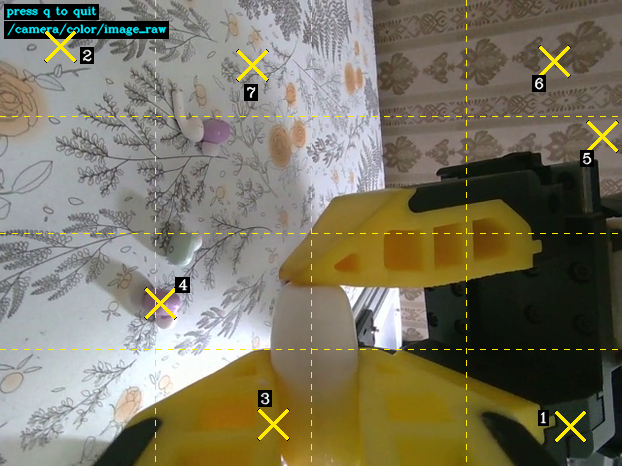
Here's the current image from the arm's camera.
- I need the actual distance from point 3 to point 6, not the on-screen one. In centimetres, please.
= 69
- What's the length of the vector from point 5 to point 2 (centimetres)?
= 69
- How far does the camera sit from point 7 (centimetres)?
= 30
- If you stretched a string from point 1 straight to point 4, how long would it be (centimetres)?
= 19
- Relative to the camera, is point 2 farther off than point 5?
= Nope
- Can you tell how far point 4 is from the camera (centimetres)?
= 21
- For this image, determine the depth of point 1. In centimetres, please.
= 11
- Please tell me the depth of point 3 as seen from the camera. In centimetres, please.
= 6
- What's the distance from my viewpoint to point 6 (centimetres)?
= 56
